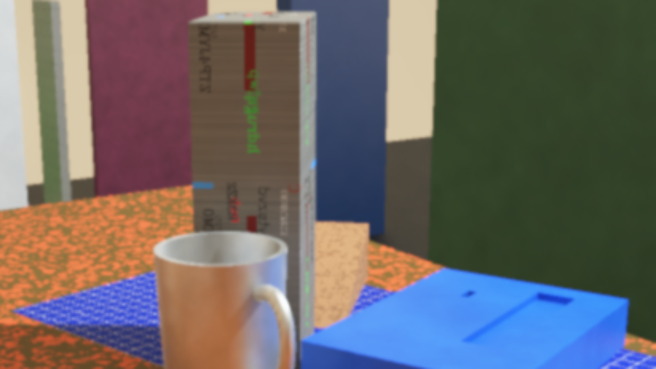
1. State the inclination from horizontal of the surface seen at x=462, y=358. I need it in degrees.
0
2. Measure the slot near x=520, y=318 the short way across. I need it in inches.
1.1
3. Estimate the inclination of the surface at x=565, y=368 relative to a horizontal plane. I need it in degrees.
90
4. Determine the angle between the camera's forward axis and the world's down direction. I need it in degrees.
78
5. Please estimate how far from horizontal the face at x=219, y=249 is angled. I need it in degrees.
88
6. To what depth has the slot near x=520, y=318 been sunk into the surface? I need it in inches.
0.2
